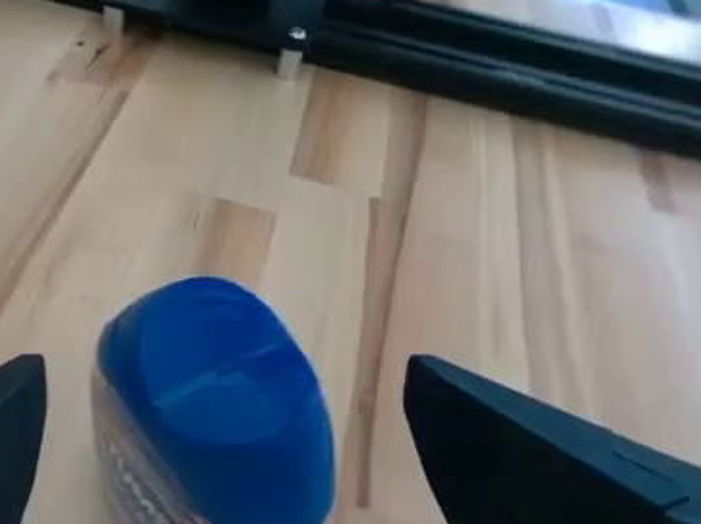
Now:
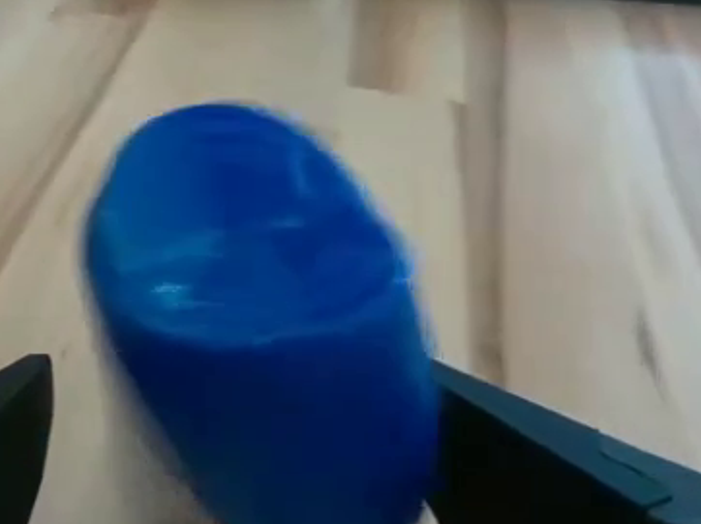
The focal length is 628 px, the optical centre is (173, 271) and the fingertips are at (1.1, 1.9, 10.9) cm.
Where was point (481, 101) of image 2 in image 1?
[392, 197]
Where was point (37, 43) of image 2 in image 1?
[36, 104]
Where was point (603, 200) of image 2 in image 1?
[468, 293]
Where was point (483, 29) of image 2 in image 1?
[404, 132]
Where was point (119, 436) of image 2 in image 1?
[109, 445]
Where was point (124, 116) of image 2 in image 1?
[109, 180]
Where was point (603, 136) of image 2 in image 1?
[479, 238]
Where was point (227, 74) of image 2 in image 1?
[195, 152]
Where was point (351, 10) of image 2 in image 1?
[300, 102]
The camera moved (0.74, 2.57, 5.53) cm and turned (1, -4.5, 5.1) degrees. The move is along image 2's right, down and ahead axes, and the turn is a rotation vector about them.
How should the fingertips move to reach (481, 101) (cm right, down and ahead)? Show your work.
Same point in image 1: (392, 197)
Lens distortion: small
Corrected for the turn = (392, 197) rotated by (-1, 4.5, -5.1) degrees = (441, 184)
Shift in y = 184 − 101 = 83 px
Pixels from centre = 184 − 271 = -87 px
Depth = (focal length × move down − pixels from centre × move ahead) / shift = (628 × 2.57 − (-87) × 5.53) / 83 = (1613.96 − (-481.11)) / 83 = 2095.07 / 83 = 25.2 cm
Right of the camera = (x − centre x) × depth / focal length = (481 − 173) × 25.2 / 628 = 12.4 cm
Down from the camera = (y − centre y) × depth / focal length = (101 − 271) × 25.2 / 628 = -6.8 cm
Offset = (right, down, depth) − fingertips = (12.4, -6.8, 25.2) − (1.1, 1.9, 10.9) = (11.3, -8.7, 14.3) cm
Between the fingers? no
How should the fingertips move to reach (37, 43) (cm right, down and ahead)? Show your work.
Same point in image 1: (36, 104)
Lens distortion: small
Corrected for the turn = (36, 104) rotated by (-1, 4.5, -5.1) degrees = (74, 128)
Shift in y = 128 − 43 = 85 px
Pixels from centre = 128 − 271 = -143 px
Depth = (focal length × move down − pixels from centre × move ahead) / shift = (628 × 2.57 − (-143) × 5.53) / 85 = (1613.96 − (-790.79)) / 85 = 2404.75 / 85 = 28.3 cm
Right of the camera = (x − centre x) × depth / focal length = (37 − 173) × 28.3 / 628 = -6.1 cm
Down from the camera = (y − centre y) × depth / focal length = (43 − 271) × 28.3 / 628 = -10.3 cm
Offset = (right, down, depth) − fingertips = (-6.1, -10.3, 28.3) − (1.1, 1.9, 10.9) = (-7.2, -12.2, 17.4) cm
Between the fingers? no
